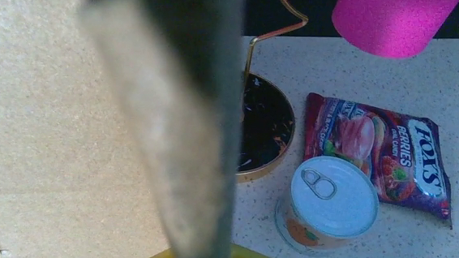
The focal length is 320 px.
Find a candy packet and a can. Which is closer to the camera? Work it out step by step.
Candy packet: pixel (383, 152), depth ~ 33.4 cm
Can: pixel (333, 204), depth ~ 26.6 cm
Depths: 26.6 < 33.4
Closer: can
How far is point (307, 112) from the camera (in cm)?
37.9
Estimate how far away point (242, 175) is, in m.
0.326
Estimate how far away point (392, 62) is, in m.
0.460
